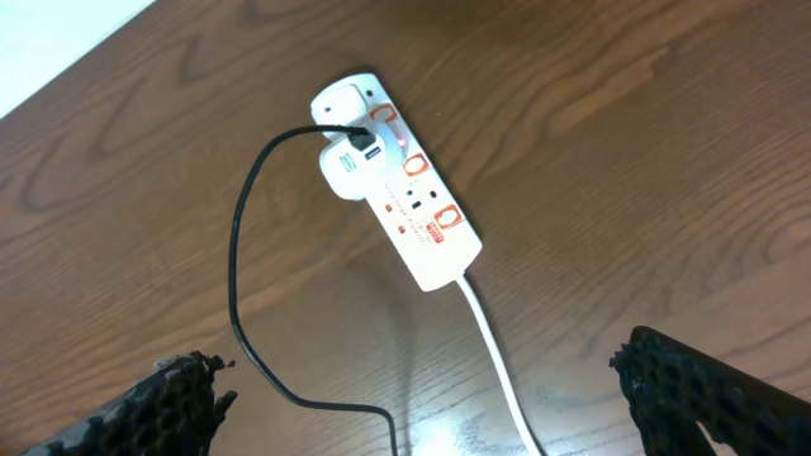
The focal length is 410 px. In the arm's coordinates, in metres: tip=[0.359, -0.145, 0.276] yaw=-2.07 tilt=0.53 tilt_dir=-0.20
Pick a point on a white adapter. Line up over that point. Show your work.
White adapter: at (389, 176)
Spot straight below the gripper: (456, 288)
Gap right in the image ≈ -0.054 m
Gap up in the image ≈ 0.096 m
Image right, in the arm's axes = (cos(yaw), sin(yaw)) = (cos(-2.07), sin(-2.07)) = (-0.479, -0.878)
Image up, in the arm's axes = (-sin(yaw), cos(yaw)) = (0.878, -0.479)
Move = gap right × image right + gap up × image up = -0.054 × (-0.479, -0.878) + 0.096 × (0.878, -0.479) = (0.110, 0.001) m
New position = tip + move = (0.359, -0.145) + (0.110, 0.001) = (0.469, -0.144) m
Length of the move = √(0.110² + 0.001²) = 0.110 m
Lined up to begin with (within 0.02 m)? 0.110 ≥ 0.02, so no
